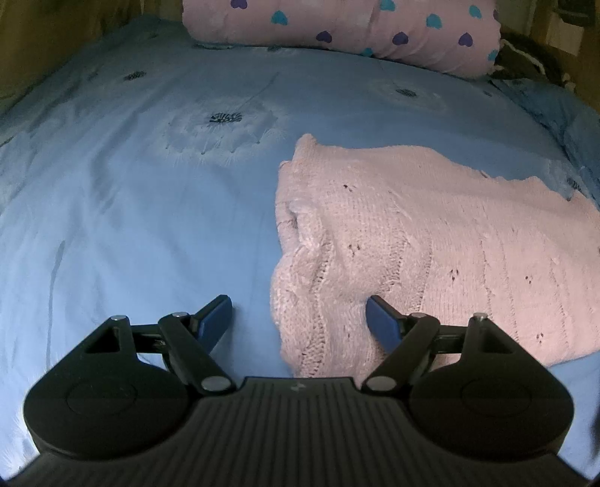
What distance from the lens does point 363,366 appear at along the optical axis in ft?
0.430

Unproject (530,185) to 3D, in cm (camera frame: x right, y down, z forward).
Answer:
(30.6, -6.7, 27.5)

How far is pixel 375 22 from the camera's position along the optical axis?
20.42 inches

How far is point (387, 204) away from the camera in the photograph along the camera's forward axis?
0.183 metres

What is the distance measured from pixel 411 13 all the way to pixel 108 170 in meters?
0.713

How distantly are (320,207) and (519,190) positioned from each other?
0.293 meters

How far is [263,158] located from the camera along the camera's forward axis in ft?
0.913

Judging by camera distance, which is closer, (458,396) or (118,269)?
(458,396)

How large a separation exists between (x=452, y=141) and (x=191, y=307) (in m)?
0.383

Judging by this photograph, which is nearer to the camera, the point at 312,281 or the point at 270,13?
the point at 312,281

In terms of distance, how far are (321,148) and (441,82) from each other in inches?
22.19

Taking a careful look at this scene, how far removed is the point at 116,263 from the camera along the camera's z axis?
188mm

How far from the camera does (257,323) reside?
167mm

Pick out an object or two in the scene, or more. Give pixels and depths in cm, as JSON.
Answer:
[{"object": "blue bedsheet", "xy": [131, 187], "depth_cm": 24.5}, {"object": "pink knitted garment", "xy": [431, 244], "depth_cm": 17.2}]

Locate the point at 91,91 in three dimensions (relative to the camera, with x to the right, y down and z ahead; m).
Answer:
(-0.481, -0.331, 0.448)

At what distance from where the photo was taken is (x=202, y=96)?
0.391 meters

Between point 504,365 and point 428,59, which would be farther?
point 428,59

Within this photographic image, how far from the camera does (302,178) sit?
0.693 ft
